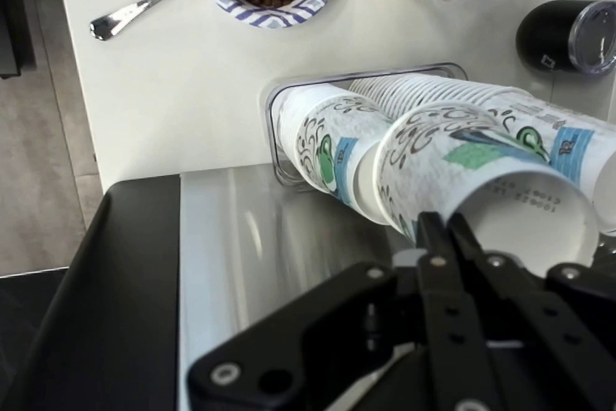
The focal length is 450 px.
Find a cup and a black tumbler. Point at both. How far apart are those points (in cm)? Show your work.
Cup: pixel (453, 168), depth ≈ 17.3 cm
Black tumbler: pixel (572, 32), depth ≈ 50.3 cm
Difference in the image plane ≈ 26.6 cm
Depth difference = 50.3 - 17.3 = 33.0 cm
Straight-line distance = √(difference in the image plane² + depth difference²) = √(26.6² + 33.0²) = 42.4 cm
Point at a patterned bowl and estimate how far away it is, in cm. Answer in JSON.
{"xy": [290, 15], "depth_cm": 46.2}
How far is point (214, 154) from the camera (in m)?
0.51
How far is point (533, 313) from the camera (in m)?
0.10
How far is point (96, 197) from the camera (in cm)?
129.2
